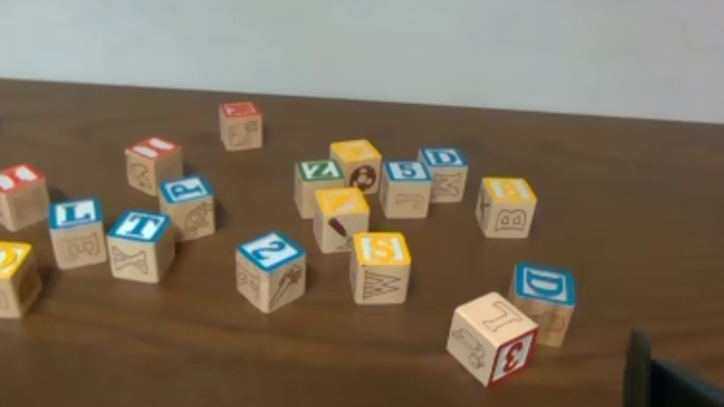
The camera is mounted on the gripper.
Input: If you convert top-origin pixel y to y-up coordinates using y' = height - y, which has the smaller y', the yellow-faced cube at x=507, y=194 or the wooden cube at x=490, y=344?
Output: The wooden cube
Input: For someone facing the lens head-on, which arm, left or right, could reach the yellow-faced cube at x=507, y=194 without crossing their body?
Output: Left
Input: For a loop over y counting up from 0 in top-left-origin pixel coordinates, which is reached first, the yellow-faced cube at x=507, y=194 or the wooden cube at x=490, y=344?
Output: The yellow-faced cube
